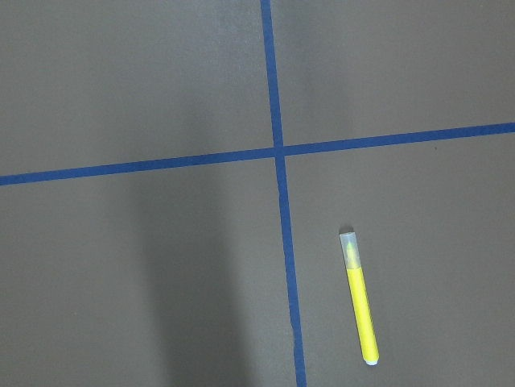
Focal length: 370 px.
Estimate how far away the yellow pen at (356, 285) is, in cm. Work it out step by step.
Real span ≈ 13.3 cm
Edges: (346, 233), (372, 364)
Apparent span = √((372 − 346)² + (364 − 233)²) = 134 px
Depth = focal length × real span ÷ apparent span = 370 × 13.3 ÷ 134 = 36.7 cm
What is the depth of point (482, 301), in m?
0.38
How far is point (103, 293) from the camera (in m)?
0.40
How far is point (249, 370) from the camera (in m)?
0.39
